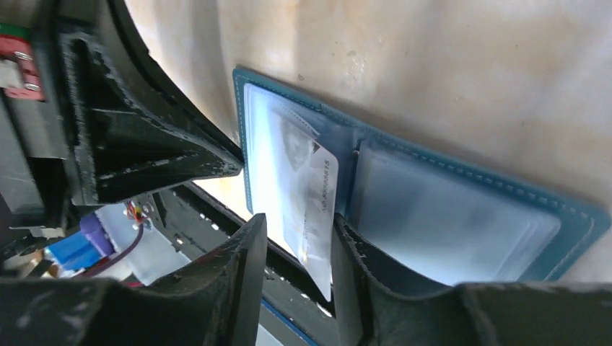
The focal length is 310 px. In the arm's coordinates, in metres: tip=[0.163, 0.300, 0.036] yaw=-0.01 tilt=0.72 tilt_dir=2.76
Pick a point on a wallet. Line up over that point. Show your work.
Wallet: at (473, 226)
Spot straight below the gripper: (311, 206)
Offset right in the image ≈ 0.068 m
Offset up in the image ≈ 0.026 m (as if seen from straight overhead; perspective puts the point's pixel below the landing spot)
Image right, in the arm's axes = (cos(yaw), sin(yaw)) = (cos(-0.01), sin(-0.01)) = (1.000, -0.010)
Image up, in the arm's axes = (-sin(yaw), cos(yaw)) = (0.010, 1.000)
Move = offset right · image right + offset up · image up = 0.068 · (1.000, -0.010) + 0.026 · (0.010, 1.000) = (0.068, 0.025) m
Target = tip + move = (0.163, 0.300) + (0.068, 0.025) = (0.231, 0.325) m
Length of the move = √(0.068² + 0.025²) = 0.072 m
Already lined up (within 0.02 m)? 0.072 ≥ 0.02, so no
